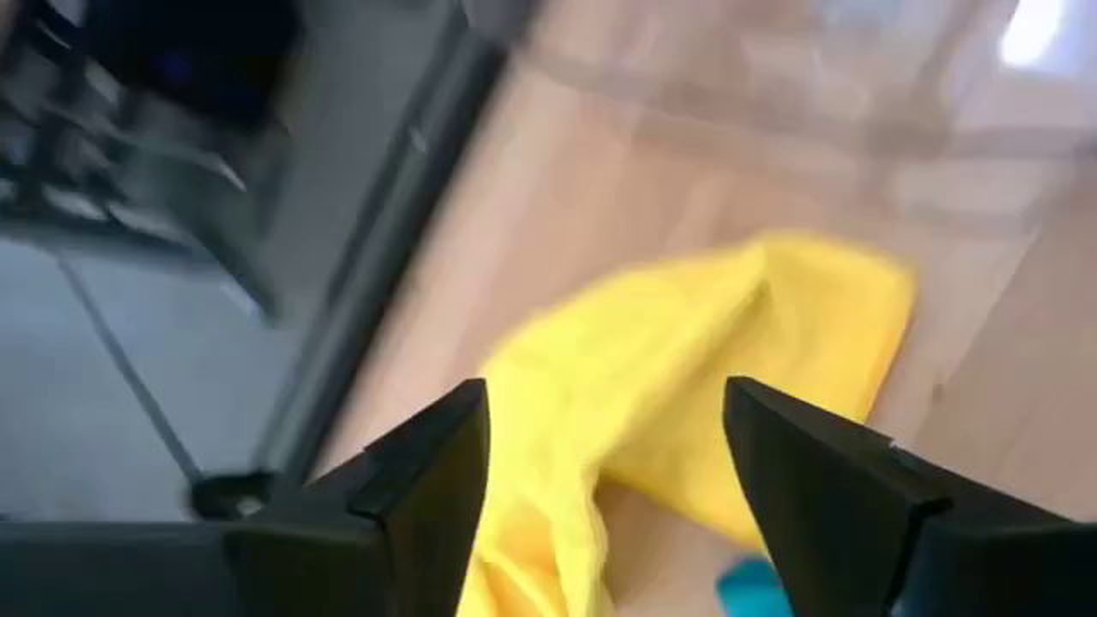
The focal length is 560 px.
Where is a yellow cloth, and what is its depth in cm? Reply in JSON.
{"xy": [782, 311], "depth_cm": 23.3}
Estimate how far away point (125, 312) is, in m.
2.342
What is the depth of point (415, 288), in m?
0.394
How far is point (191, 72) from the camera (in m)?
1.958
